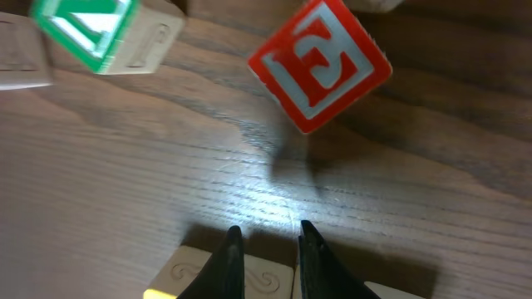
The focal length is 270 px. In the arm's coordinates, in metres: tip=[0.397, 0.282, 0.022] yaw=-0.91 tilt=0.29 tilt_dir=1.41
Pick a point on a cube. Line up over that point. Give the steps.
Cube: pixel (117, 33)
Going straight down, the gripper lands at: (276, 211)
Gap right in the picture ≈ -0.045 m
Gap up in the picture ≈ 0.071 m
Picture right, in the arm's axes = (cos(yaw), sin(yaw)) = (cos(-0.91), sin(-0.91)) = (0.614, -0.790)
Picture up, in the arm's axes = (-sin(yaw), cos(yaw)) = (0.790, 0.614)
Move = gap right × picture right + gap up × picture up = -0.045 × (0.614, -0.790) + 0.071 × (0.790, 0.614) = (0.028, 0.079) m
Goal = tip + move = (0.397, 0.282) + (0.028, 0.079) = (0.425, 0.361) m
Distance to move = √(0.028² + 0.079²) = 0.084 m
Lined up already (within 0.02 m)? 0.084 ≥ 0.02, so no
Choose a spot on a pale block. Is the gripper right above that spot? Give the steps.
Pale block: pixel (25, 71)
Going straight down, the gripper lands at: (276, 211)
Gap right in the picture ≈ -0.109 m
Gap up in the picture ≈ 0.062 m
Picture right, in the arm's axes = (cos(yaw), sin(yaw)) = (cos(-0.91), sin(-0.91)) = (0.614, -0.790)
Picture up, in the arm's axes = (-sin(yaw), cos(yaw)) = (0.790, 0.614)
Move = gap right × picture right + gap up × picture up = -0.109 × (0.614, -0.790) + 0.062 × (0.790, 0.614) = (-0.018, 0.124) m
Goal = tip + move = (0.397, 0.282) + (-0.018, 0.124) = (0.379, 0.406) m
Distance to move = √((-0.018)² + 0.124²) = 0.125 m
Lined up (within 0.02 m)? 0.125 ≥ 0.02, so no
